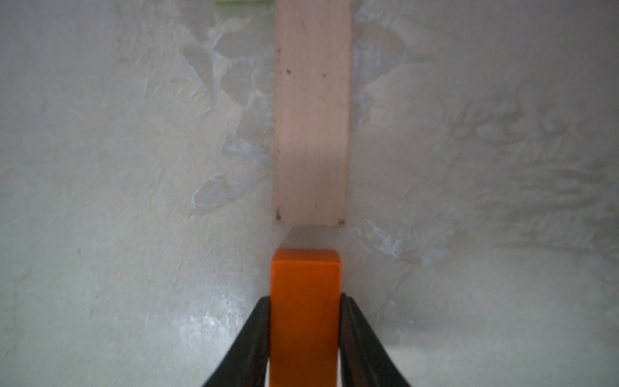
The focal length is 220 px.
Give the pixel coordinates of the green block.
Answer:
(240,0)

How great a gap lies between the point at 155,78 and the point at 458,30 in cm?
13.7

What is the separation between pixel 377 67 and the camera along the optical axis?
9.7 cm

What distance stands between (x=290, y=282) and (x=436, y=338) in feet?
0.250

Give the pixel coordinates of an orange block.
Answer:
[307, 302]

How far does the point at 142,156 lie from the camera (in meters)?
0.101

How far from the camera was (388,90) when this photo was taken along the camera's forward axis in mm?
97

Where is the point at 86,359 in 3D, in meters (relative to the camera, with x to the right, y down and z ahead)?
(-0.109, 0.077, 0.107)

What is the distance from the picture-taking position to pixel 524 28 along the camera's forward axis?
3.70 inches

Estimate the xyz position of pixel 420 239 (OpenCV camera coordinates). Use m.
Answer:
(0.053, 0.020, 0.100)

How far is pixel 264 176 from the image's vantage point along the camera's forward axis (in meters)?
0.100

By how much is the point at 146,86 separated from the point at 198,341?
0.115 metres

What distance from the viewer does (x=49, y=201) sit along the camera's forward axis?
0.103 metres

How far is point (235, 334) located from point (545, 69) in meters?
0.180

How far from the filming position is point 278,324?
0.084m

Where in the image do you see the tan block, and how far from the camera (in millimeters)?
[313, 116], 85 millimeters

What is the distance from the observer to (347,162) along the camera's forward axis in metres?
0.085
